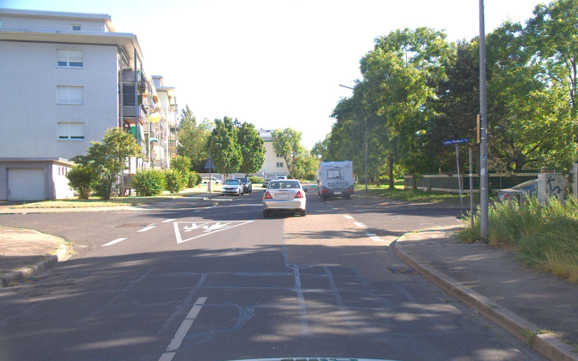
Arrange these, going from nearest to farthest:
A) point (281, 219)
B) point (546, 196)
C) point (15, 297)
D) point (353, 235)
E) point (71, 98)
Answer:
1. point (15, 297)
2. point (353, 235)
3. point (546, 196)
4. point (281, 219)
5. point (71, 98)

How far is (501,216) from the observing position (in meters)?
11.2

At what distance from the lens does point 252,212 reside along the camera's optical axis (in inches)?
863

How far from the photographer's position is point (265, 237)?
1252 centimetres

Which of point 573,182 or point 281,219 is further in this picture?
point 281,219

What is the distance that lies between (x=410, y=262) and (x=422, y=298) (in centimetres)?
278

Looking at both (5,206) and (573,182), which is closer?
(573,182)

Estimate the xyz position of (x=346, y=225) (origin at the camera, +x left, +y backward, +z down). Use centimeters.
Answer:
(-169, -1553, 146)

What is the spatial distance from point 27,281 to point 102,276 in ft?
4.31

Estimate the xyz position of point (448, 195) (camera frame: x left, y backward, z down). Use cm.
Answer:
(-941, -2967, 101)

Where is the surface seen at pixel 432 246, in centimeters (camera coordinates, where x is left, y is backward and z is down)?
(-300, -1051, 142)

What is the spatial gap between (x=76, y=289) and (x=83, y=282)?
48 centimetres

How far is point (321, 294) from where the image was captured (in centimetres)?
667

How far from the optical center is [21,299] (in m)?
7.00

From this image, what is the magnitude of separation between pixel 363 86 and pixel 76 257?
25.7 meters

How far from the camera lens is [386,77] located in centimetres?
3520

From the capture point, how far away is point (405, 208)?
76.8 feet

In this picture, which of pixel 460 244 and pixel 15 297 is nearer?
pixel 15 297

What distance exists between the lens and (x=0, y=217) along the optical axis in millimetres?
22002

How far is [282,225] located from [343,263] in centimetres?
681

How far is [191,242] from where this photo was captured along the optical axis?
11986mm

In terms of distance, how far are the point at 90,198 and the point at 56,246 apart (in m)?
23.2

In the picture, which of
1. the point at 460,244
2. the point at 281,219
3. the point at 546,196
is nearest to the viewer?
the point at 460,244
